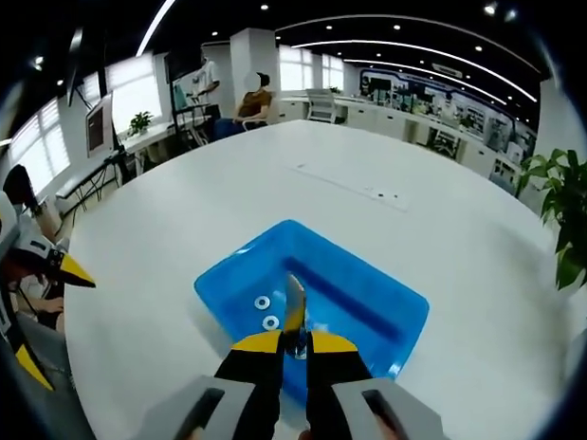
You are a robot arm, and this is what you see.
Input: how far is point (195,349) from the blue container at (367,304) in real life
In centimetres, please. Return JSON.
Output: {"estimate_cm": 17.4}
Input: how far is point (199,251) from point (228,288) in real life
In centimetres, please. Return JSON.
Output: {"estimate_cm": 10.2}
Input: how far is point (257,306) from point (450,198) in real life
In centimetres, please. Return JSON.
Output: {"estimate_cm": 46.1}
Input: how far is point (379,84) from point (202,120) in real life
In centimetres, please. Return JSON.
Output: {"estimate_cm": 370.7}
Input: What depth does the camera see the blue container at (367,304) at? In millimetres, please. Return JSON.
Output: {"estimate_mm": 172}
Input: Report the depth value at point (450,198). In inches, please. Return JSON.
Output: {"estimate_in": 14.2}
